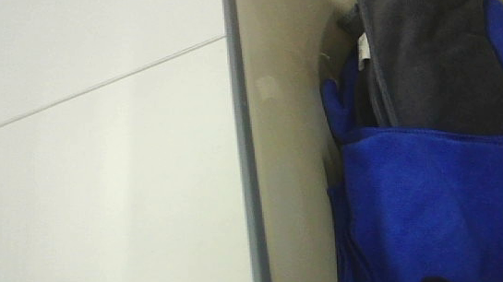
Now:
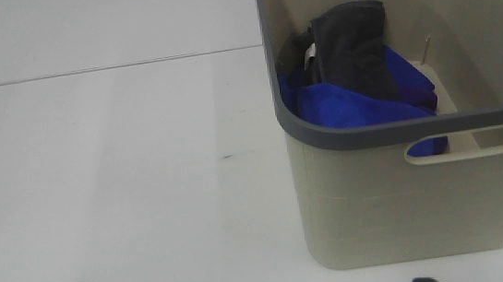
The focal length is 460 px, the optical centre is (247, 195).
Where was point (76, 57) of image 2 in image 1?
[89, 65]
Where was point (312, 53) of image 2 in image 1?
[366, 52]
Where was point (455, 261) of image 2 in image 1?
out of view
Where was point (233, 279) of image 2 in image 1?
out of view
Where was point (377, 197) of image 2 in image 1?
out of view
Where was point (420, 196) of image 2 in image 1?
out of view
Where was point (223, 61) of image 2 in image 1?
hidden
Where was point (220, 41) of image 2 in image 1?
hidden
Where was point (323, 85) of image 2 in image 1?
[381, 136]
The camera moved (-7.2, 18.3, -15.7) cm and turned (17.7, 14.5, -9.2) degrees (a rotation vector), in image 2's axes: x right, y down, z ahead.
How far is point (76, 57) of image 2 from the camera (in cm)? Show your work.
Same point in image 1: (89, 65)
Lens distortion: small
Without the rotation = (89, 65) rotated by (-17.7, -14.5, 9.2) degrees = (-31, 169)
Shift in y = 169 − 57 = 112 px
Pixels from centre = 169 − 195 = -26 px
Depth = (focal length × move down − pixels from centre × move ahead) ÷ shift = (460 × 18.3 − (-26) × (-15.7)) ÷ 112 = (8418 − 408.2) ÷ 112 = 8009.8 ÷ 112 = 71.5 cm
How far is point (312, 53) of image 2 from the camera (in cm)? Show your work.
Same point in image 1: (366, 52)
Lens distortion: small
Without the rotation = (366, 52) rotated by (-17.7, -14.5, 9.2) degrees = (253, 211)
Shift in y = 211 − 53 = 158 px
Pixels from centre = 211 − 195 = 16 px
Depth = (focal length × move down − pixels from centre × move ahead) ÷ shift = (460 × 18.3 − 16 × (-15.7)) ÷ 158 = (8418 − (-251.2)) ÷ 158 = 8669.2 ÷ 158 = 54.9 cm
